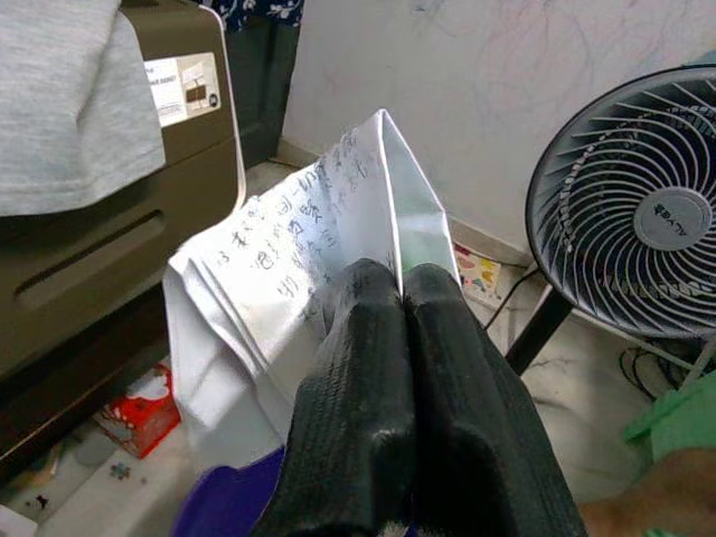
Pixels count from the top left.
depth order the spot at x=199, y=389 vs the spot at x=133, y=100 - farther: the spot at x=133, y=100
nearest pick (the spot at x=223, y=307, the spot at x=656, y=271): the spot at x=223, y=307
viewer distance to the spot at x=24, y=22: 9 inches
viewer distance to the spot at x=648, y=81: 16 inches
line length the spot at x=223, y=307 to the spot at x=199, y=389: 1 inch
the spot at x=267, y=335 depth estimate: 5 inches
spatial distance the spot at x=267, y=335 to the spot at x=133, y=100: 10 inches
